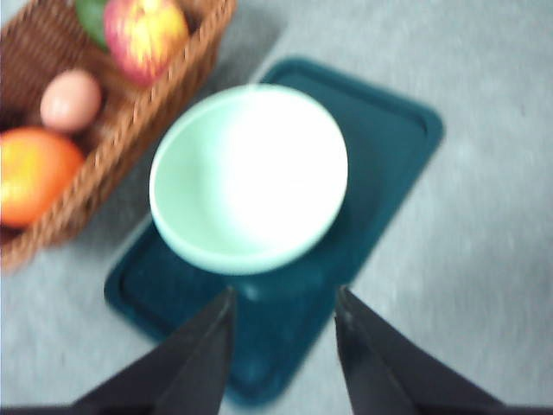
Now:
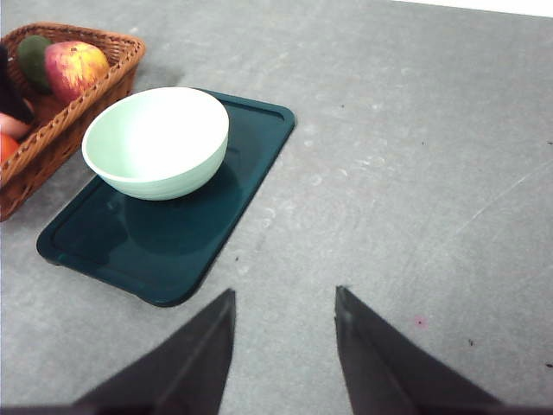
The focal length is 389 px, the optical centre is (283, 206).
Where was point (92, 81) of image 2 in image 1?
[164, 60]
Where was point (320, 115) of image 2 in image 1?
[483, 125]
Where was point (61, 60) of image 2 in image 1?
[124, 27]
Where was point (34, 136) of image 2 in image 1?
[94, 159]
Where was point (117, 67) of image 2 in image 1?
[197, 40]
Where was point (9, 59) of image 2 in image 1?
[70, 2]
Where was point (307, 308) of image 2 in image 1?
out of view
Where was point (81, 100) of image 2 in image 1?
[150, 101]
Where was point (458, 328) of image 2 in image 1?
out of view
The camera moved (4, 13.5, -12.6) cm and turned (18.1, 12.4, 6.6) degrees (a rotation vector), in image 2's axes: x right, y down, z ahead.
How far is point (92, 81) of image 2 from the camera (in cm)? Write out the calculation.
Same point in image 1: (164, 60)
Lens distortion: small
With the camera's turn undone = (164, 60) rotated by (-18.1, -12.4, -6.6) degrees = (64, 202)
Shift in y = 202 − 81 = 121 px
Pixels from centre = 202 − 206 = -4 px
Depth = (focal length × move down − pixels from centre × move ahead) ÷ shift = (389 × 13.5 − (-4) × (-12.6)) ÷ 121 = (5251.5 − 50.4) ÷ 121 = 5201.1 ÷ 121 = 43.0 cm
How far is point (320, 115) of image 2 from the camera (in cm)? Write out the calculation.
Same point in image 1: (483, 125)
Lens distortion: small
With the camera's turn undone = (483, 125) rotated by (-18.1, -12.4, -6.6) degrees = (380, 235)
Shift in y = 235 − 115 = 120 px
Pixels from centre = 235 − 206 = 29 px
Depth = (focal length × move down − pixels from centre × move ahead) ÷ shift = (389 × 13.5 − 29 × (-12.6)) ÷ 120 = (5251.5 − (-365.4)) ÷ 120 = 5616.9 ÷ 120 = 46.8 cm
